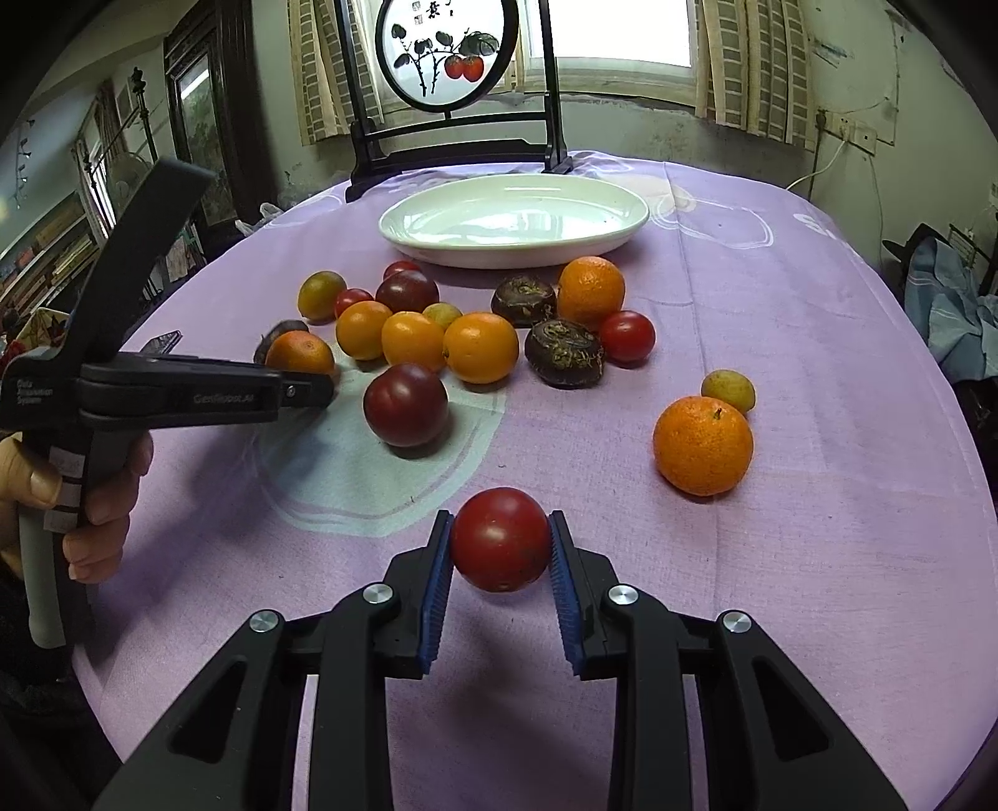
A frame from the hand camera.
1. the red tomato at (500, 533) broader than 4 cm
Reply YES or NO.
NO
2. Give me the width of the dark fruit at (406, 407), please. Answer in centimetres.
Close to 3.7 cm.
3. Which of the dark fruit at (406, 407) or the orange at (702, 440) is the shorter distance from the camera?
The orange is nearer the lens.
